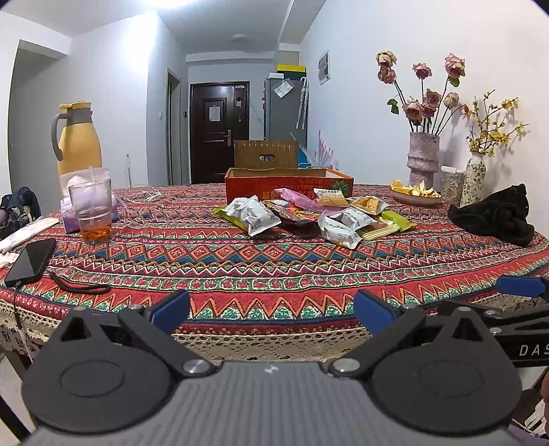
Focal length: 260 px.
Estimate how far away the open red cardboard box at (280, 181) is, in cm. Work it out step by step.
Real span: about 32.7 cm
Opposite edges: (225, 185), (353, 178)
Apparent span = sqrt((353 - 225)^2 + (185 - 178)^2) = 128 px
Depth = focal length * real span / apparent span = 260 * 32.7 / 128 = 66.4 cm
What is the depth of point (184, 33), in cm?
292.9
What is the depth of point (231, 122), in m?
4.710
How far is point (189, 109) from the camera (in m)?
4.501
